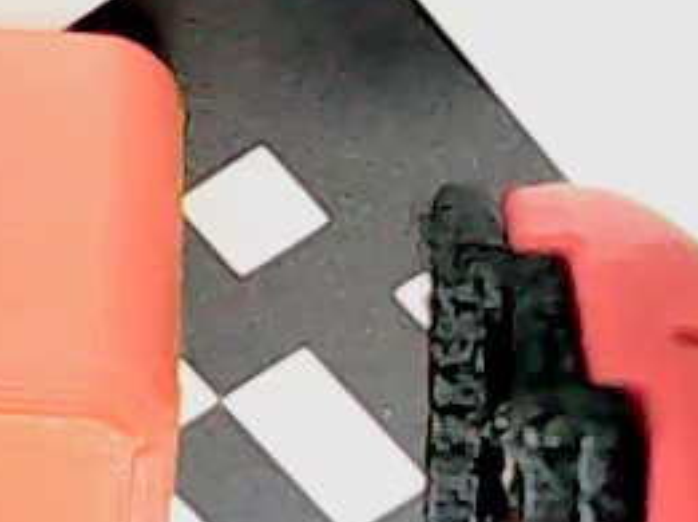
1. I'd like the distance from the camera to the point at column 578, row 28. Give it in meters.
The point at column 578, row 28 sits about 0.114 m away.
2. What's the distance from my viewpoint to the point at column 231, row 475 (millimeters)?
Somewhere near 129 mm.
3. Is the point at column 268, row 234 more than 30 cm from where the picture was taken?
no
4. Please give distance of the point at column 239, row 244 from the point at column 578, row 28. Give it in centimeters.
Around 2.7 cm.
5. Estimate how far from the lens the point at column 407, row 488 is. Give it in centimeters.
The point at column 407, row 488 sits about 13.0 cm away.
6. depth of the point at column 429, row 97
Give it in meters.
Maybe 0.116 m.
